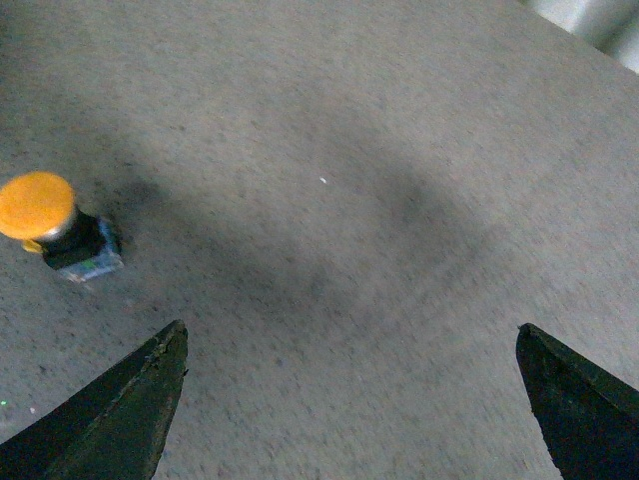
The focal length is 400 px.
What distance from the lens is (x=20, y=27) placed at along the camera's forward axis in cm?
33.4

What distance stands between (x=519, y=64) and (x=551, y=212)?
160 mm

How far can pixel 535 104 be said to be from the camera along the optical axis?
0.35 metres

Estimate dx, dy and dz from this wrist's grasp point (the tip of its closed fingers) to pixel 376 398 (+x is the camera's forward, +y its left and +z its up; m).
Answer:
(0.138, -0.026, -0.070)

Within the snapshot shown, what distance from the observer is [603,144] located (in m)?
0.34

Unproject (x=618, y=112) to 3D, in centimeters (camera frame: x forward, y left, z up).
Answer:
(35.6, -27.0, 12.0)

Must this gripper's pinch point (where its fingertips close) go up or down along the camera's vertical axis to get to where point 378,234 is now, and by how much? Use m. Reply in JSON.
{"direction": "up", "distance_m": 0.030}

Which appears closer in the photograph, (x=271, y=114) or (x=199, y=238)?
(x=199, y=238)

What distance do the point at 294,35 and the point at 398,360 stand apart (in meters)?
0.30

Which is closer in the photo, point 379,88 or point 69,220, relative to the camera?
point 69,220

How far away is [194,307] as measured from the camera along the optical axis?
0.25m

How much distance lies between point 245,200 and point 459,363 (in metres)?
0.18

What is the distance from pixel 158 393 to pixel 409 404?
190mm

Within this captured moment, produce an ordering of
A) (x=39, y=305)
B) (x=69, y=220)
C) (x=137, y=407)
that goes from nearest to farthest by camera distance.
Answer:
(x=137, y=407), (x=69, y=220), (x=39, y=305)

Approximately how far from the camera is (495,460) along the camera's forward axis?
0.752 feet

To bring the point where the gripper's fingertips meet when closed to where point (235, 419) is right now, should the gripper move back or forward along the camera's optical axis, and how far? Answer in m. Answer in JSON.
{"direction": "forward", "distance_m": 0.127}

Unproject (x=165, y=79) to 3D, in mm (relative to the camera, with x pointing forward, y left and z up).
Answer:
(327, 128, 137)

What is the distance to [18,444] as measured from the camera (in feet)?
0.20

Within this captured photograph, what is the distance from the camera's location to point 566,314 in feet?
0.89

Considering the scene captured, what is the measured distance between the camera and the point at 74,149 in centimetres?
29.1

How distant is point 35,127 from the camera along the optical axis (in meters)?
0.29

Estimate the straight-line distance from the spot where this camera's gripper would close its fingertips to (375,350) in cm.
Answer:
15.8

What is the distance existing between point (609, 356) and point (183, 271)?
0.945 ft

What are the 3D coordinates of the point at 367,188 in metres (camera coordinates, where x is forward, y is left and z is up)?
(0.300, -0.036, 0.042)

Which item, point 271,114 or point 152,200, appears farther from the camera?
point 271,114

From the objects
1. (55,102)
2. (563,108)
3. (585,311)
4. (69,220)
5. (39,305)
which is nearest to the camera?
(69,220)

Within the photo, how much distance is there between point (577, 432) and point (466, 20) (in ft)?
1.37
